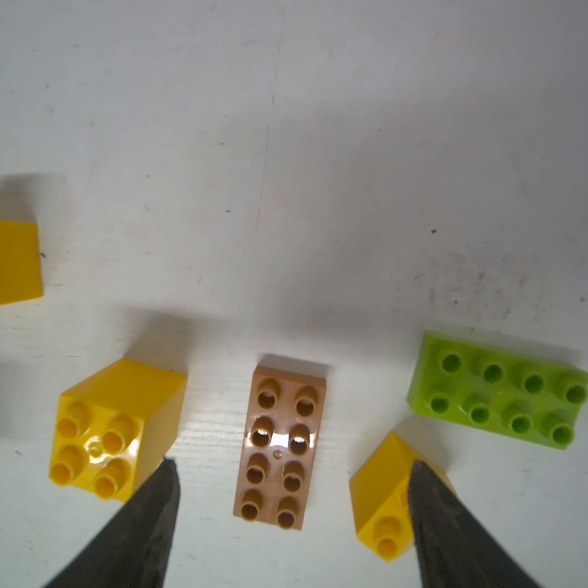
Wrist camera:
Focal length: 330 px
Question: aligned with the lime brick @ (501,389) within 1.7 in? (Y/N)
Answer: N.

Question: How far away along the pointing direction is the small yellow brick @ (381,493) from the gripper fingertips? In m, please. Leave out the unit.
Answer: 0.022

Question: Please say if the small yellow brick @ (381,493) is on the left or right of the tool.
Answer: right

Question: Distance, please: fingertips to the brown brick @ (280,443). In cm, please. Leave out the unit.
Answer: 5.1

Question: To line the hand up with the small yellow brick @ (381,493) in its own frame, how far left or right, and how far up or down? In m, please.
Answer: right by 0.037, down by 0.037

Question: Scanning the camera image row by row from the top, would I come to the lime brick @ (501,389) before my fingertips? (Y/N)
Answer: Y.

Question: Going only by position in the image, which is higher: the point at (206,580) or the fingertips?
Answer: The fingertips.

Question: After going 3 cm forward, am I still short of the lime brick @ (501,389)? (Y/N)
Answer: Y.

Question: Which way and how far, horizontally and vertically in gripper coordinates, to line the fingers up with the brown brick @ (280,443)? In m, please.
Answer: left by 0.004, down by 0.032

